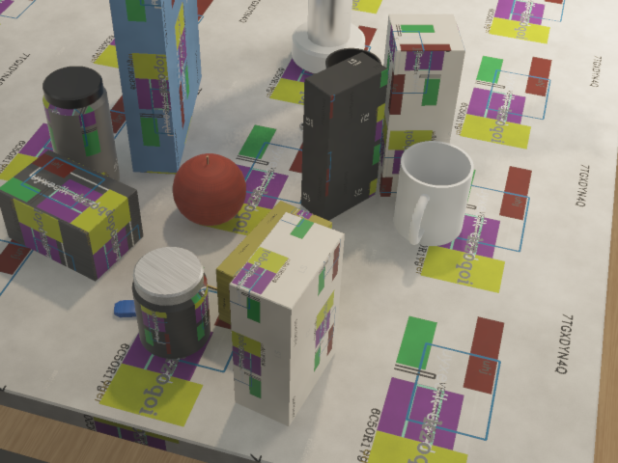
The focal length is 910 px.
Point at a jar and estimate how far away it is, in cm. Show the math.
Position in the image: (80, 119)
Endpoints: (70, 67), (85, 165)
Apparent size = sqrt((85 - 70)^2 + (165 - 67)^2) = 99 px
Real size ≈ 10.9 cm
Distance = focal length * real size / apparent size = 910 * 10.9 / 99 = 100.2 cm
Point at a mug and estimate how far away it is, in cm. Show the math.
Position in the image: (429, 202)
Endpoints: (426, 245), (440, 142)
Apparent size = sqrt((440 - 426)^2 + (245 - 142)^2) = 104 px
Real size ≈ 11.7 cm
Distance = focal length * real size / apparent size = 910 * 11.7 / 104 = 102.4 cm
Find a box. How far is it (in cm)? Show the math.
Position in the image: (418, 87)
Endpoints: (385, 103), (454, 107)
Apparent size = sqrt((454 - 385)^2 + (107 - 103)^2) = 69 px
Real size ≈ 7.6 cm
Distance = focal length * real size / apparent size = 910 * 7.6 / 69 = 100.2 cm
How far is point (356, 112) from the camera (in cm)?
96.3
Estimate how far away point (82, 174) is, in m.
0.985
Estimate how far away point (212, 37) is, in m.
1.319
